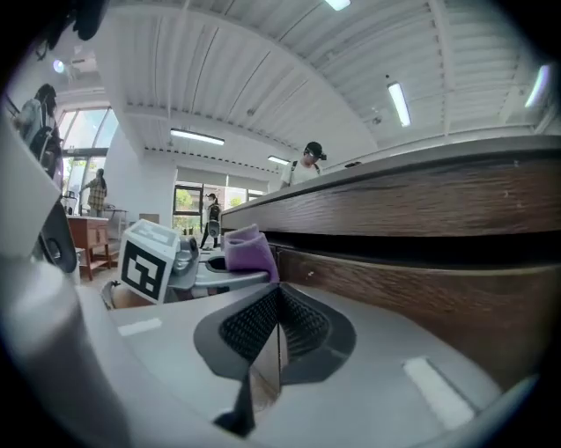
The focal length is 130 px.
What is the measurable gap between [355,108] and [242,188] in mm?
4232

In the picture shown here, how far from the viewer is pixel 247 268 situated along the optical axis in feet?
0.562

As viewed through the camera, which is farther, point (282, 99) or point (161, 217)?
point (161, 217)

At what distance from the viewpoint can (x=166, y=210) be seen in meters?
3.369

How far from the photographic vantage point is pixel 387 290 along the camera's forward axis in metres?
0.095

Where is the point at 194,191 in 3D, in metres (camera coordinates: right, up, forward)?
(-2.905, 1.076, 3.942)

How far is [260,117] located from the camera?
7.545 ft

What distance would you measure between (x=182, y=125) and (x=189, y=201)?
8.013 ft

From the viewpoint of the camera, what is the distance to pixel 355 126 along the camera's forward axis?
2389 mm

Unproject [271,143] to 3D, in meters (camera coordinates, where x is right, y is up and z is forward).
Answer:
(-0.223, 2.066, 3.062)

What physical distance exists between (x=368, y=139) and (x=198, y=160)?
499.9 cm

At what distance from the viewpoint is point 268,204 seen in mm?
239

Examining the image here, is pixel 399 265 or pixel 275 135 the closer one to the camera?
pixel 399 265

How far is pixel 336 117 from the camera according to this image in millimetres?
2215

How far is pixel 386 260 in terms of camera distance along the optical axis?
0.336ft

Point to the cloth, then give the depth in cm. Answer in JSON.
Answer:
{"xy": [248, 250], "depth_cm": 16.3}

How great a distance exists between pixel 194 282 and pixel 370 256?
0.192 m

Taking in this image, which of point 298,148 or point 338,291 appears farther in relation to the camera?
point 298,148
